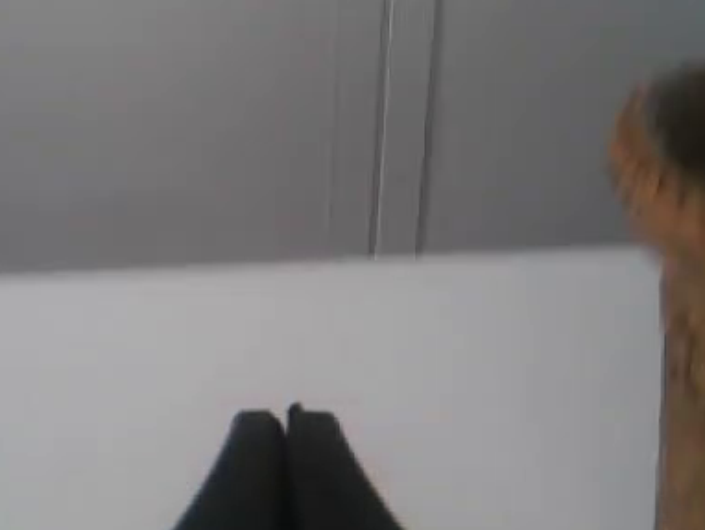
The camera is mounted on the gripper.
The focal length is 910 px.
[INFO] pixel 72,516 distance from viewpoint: 46 centimeters.
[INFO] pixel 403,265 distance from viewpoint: 83 centimeters.
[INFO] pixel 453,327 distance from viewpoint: 70 centimeters.
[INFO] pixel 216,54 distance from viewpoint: 84 centimeters.
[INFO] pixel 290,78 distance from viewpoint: 86 centimeters.
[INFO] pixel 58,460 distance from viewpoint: 51 centimeters.
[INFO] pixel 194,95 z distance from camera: 85 centimeters.
